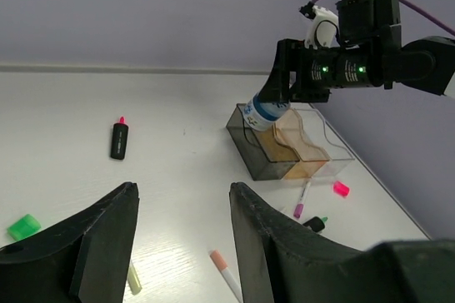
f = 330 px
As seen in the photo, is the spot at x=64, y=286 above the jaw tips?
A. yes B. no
B
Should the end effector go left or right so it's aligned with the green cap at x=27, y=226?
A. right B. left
B
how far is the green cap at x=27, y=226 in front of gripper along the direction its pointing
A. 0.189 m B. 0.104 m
B
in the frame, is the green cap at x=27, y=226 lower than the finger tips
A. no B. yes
B
